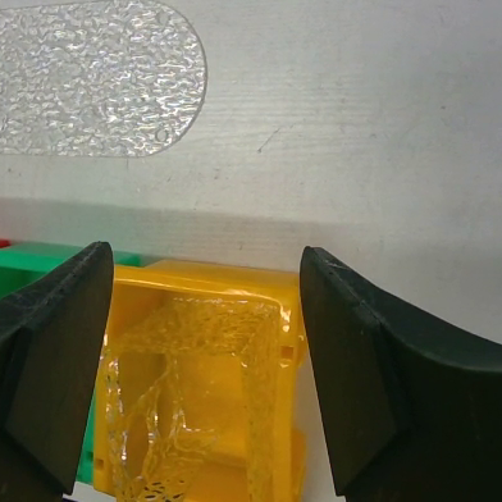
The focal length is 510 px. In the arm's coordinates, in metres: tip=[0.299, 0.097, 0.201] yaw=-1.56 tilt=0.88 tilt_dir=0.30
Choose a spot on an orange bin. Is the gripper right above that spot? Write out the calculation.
Orange bin: pixel (167, 447)
Where the gripper would land: (305, 211)
Error right in the picture ≈ -0.087 m
Error up in the picture ≈ -0.162 m
Picture right, in the arm's axes = (cos(yaw), sin(yaw)) = (cos(-1.56), sin(-1.56)) = (0.011, -1.000)
Picture up, in the arm's axes = (-sin(yaw), cos(yaw)) = (1.000, 0.011)
Move = error right * picture right + error up * picture up = -0.087 * (0.011, -1.000) + (-0.162) * (1.000, 0.011) = (-0.163, 0.085) m
Target = tip + move = (0.299, 0.097) + (-0.163, 0.085) = (0.136, 0.182) m
Distance to move = sqrt((-0.163)^2 + 0.085^2) = 0.184 m
Lined up (within 0.02 m)? 0.184 >= 0.02, so no
